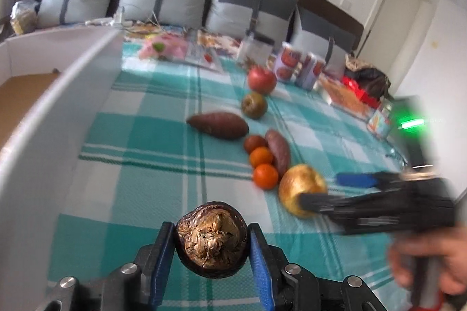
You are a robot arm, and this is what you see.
### If pixel rows were numbered from the bottom of the photo upward, which of the jar or the dark brown wrinkled fruit located at (211,244) would sit on a lower-numbered row?
The dark brown wrinkled fruit.

### Starting at the camera, which would the arm touch after the longer straight move, the pear or the dark brown wrinkled fruit located at (211,244)?
The pear.

### If the image were flipped so that up becomes down, which side of the dark brown wrinkled fruit located at (211,244) would the jar be on, right or left?
Right.

### Wiping the photo from its right edge toward its left edge, which gets reached sooner, the jar or the dark brown wrinkled fruit located at (211,244)?
The jar.

### Ranked by vertical place in the image, with rank 1 nearest the top edge, which of the pear or the jar has the lower-numbered rank?
The jar.

